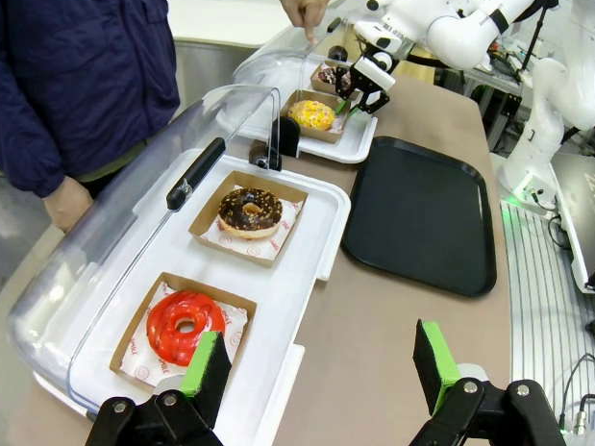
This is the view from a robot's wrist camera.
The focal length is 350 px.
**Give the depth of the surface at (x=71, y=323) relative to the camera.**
0.229 m

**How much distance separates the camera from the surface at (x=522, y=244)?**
0.754 m

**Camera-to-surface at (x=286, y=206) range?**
0.541 m

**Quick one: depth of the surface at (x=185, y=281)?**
0.412 m

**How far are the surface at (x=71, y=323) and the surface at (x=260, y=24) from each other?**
1.271 m

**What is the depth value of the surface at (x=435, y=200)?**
0.611 m

